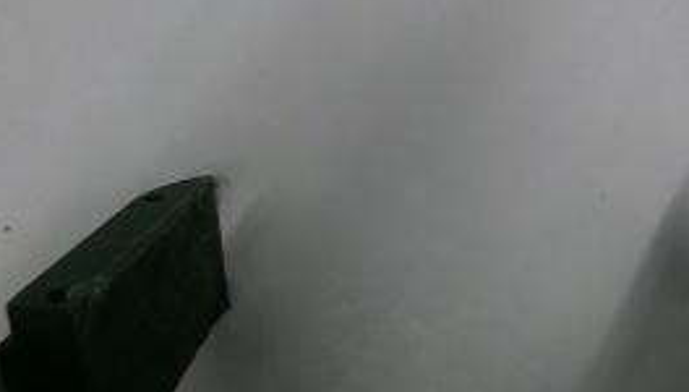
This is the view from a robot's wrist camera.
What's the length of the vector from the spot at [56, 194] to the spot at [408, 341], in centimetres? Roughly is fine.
7 centimetres.

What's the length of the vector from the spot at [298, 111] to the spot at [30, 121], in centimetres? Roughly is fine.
5 centimetres.

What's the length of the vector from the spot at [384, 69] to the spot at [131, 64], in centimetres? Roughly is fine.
5 centimetres.

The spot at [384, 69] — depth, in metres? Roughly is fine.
0.11 metres.

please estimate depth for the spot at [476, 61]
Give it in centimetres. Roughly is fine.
11 centimetres.

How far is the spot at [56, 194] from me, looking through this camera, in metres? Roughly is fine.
0.11 metres.

